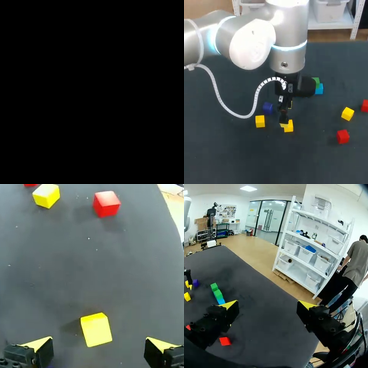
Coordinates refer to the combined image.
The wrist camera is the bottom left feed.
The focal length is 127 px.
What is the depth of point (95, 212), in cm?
17.3
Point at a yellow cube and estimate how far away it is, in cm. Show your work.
Pixel: (96, 329)
Edge pixels: (83, 333), (109, 326)
Size in the image = sqrt((109 - 83)**2 + (333 - 326)**2) = 27 px
Real size ~ 3.0 cm
Depth = focal length * real size / size in the image = 127 * 3.0 / 27 = 14.1 cm
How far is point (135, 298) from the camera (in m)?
0.177
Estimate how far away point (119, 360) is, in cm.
17.1
